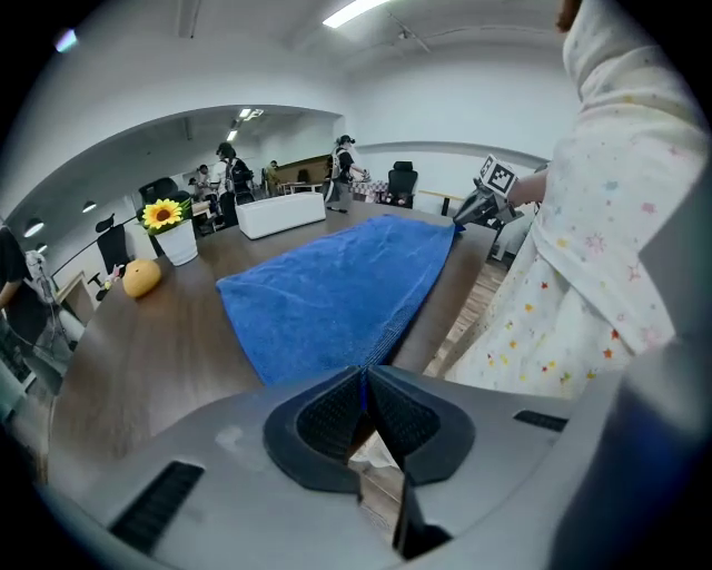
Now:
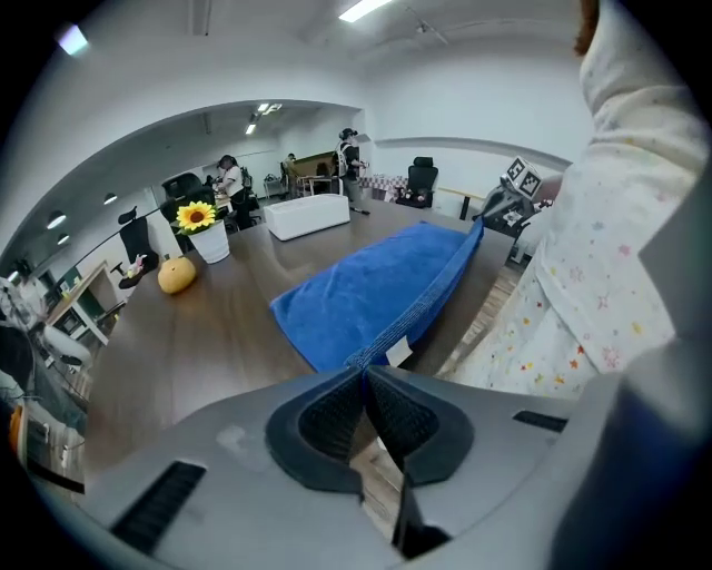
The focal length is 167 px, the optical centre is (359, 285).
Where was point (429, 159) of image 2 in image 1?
[409, 163]
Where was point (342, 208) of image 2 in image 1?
[316, 206]
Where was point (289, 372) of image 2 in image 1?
[238, 379]
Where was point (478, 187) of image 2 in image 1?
[457, 189]
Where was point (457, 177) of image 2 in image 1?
[437, 180]
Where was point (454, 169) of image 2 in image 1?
[434, 172]
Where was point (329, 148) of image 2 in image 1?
[311, 154]
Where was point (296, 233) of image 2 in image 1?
[267, 231]
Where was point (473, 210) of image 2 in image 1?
[452, 211]
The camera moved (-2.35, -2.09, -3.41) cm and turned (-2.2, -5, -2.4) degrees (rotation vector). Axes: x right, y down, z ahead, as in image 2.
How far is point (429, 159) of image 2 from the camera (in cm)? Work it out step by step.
In image 1: (409, 163)
Lens distortion: too large to triangulate
Depth by eye ≈ 221.2 cm
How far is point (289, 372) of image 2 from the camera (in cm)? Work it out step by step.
In image 1: (238, 379)
Lens distortion: too large to triangulate
Depth by eye ≈ 17.0 cm
